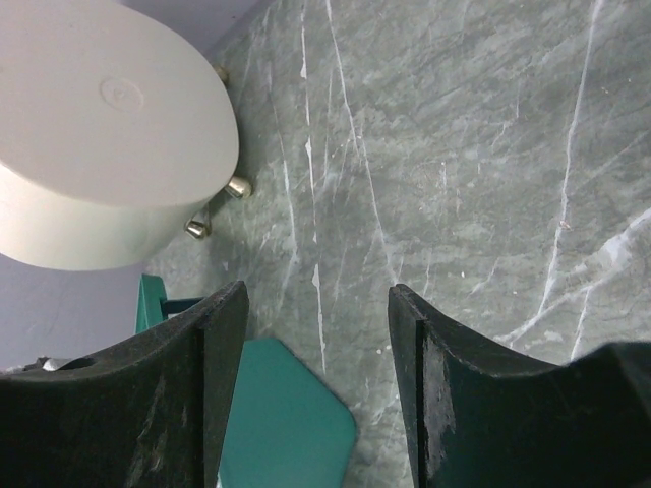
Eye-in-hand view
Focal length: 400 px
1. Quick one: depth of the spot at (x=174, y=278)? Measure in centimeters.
The spot at (x=174, y=278) appears at a camera distance of 63.4cm.
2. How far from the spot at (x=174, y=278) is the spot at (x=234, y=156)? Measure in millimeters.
The spot at (x=174, y=278) lies at a distance from the spot at (x=234, y=156) of about 297mm.
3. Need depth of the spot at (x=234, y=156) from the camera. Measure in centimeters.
The spot at (x=234, y=156) is at a depth of 42.3cm.
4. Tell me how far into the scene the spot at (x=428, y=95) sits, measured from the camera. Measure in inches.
Seen from the camera, the spot at (x=428, y=95) lies at a depth of 10.8in.
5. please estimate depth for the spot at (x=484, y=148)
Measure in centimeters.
The camera sees the spot at (x=484, y=148) at a depth of 24.4cm.
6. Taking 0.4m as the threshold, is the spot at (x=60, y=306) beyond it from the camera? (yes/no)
Yes.
